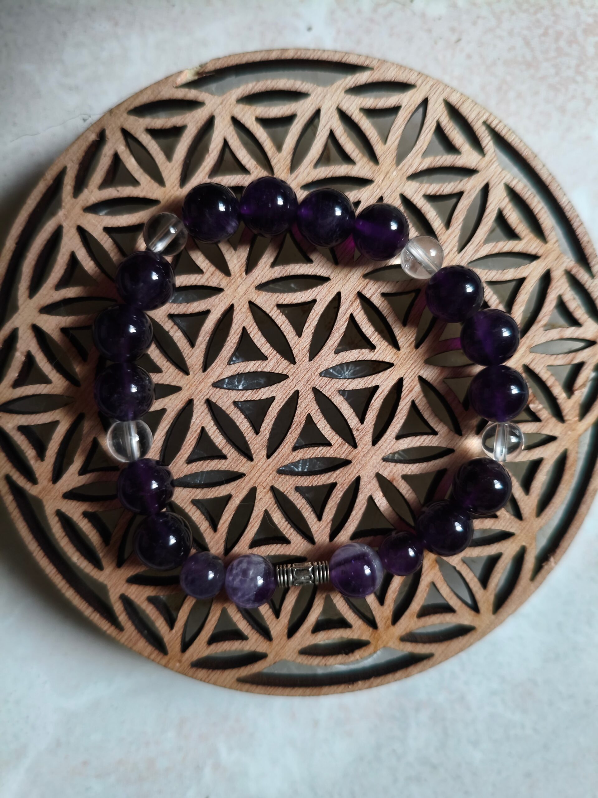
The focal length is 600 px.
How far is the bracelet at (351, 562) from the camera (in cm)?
9.2
